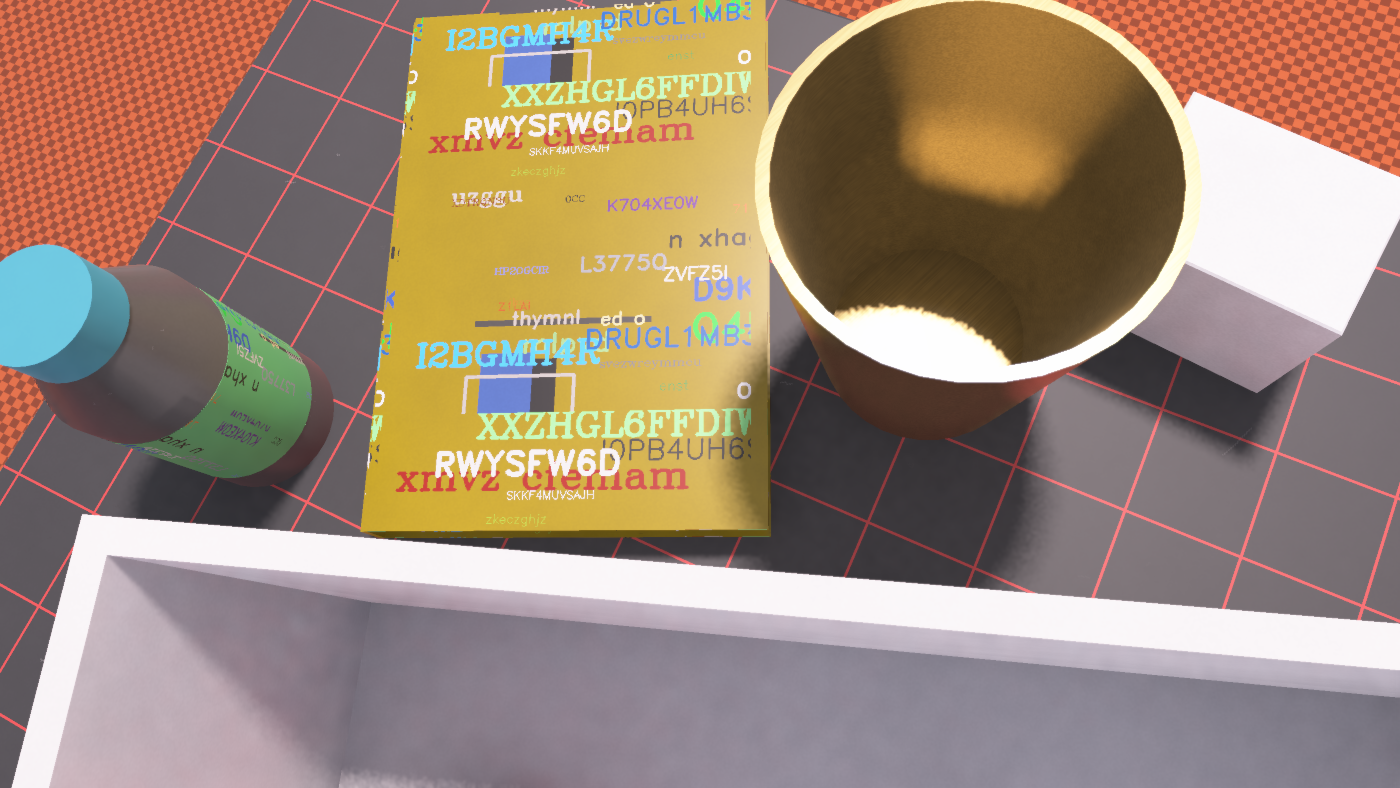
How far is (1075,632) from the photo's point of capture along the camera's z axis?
0.17m

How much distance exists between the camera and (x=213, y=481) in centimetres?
32.5

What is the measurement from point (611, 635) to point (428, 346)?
10.4 cm

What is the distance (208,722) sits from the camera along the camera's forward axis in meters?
0.23

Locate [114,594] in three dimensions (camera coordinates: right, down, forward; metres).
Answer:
(-0.113, 0.039, 0.195)

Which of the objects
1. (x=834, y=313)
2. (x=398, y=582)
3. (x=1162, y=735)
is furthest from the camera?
(x=834, y=313)

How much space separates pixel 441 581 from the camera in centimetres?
18.3

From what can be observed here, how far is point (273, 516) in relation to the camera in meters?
0.32

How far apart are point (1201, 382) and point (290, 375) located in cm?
26.8

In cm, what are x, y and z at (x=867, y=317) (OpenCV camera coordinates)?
(5.1, -2.3, 30.9)

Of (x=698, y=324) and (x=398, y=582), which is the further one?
(x=698, y=324)

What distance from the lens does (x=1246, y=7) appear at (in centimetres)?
122.7

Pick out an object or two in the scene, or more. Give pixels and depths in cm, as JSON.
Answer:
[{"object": "cup", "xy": [972, 204], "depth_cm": 28.6}, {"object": "block", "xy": [1271, 248], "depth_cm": 25.1}]

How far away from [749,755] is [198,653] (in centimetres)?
14.3

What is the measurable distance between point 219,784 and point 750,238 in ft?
0.66

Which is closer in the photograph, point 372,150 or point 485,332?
point 485,332

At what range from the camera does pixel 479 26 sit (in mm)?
342

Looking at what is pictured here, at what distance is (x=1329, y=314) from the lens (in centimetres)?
24.5
